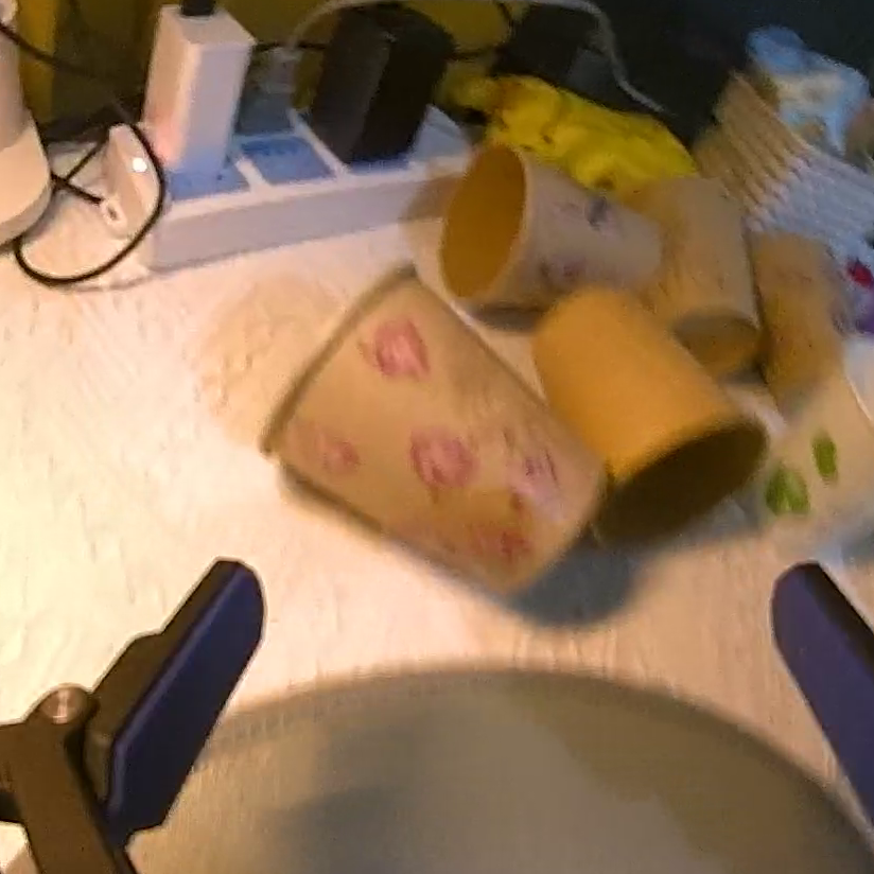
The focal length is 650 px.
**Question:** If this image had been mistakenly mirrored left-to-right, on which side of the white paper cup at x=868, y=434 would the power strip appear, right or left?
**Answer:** Right.

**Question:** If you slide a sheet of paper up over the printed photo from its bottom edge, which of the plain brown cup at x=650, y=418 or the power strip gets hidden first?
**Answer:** The plain brown cup.

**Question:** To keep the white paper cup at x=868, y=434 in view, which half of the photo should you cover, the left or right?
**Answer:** Left.

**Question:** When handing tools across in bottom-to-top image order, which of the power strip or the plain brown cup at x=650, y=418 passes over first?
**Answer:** The plain brown cup.

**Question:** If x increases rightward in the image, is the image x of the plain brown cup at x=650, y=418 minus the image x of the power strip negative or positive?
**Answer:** Positive.

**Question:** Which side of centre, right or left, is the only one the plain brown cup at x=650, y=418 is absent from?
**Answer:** Left.

